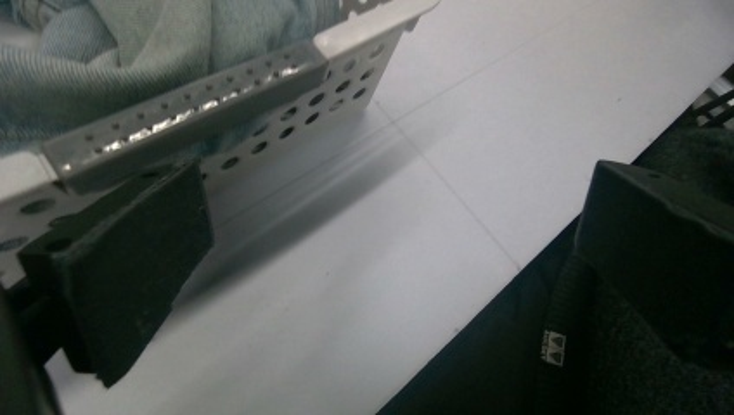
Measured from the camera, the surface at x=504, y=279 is 193 millimeters away.
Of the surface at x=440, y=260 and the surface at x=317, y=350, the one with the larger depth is the surface at x=440, y=260.
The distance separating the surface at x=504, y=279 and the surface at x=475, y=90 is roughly 121 millimeters.
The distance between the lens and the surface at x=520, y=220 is 209 millimeters.
